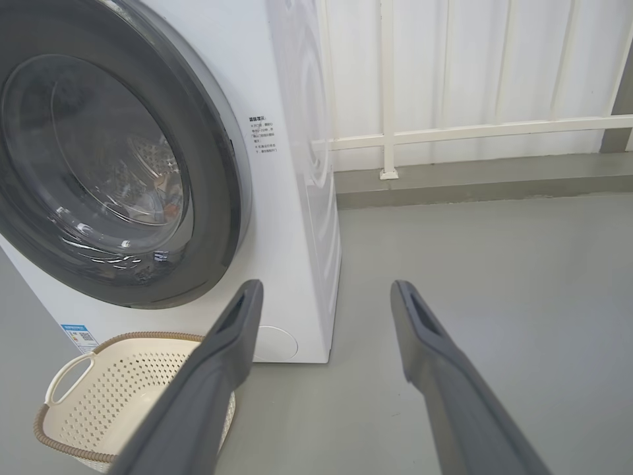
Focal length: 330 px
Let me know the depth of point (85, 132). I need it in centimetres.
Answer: 49.9 cm
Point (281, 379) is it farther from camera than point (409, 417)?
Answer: yes
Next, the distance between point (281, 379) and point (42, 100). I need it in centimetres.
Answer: 60.3 cm
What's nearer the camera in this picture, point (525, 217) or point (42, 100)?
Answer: point (42, 100)
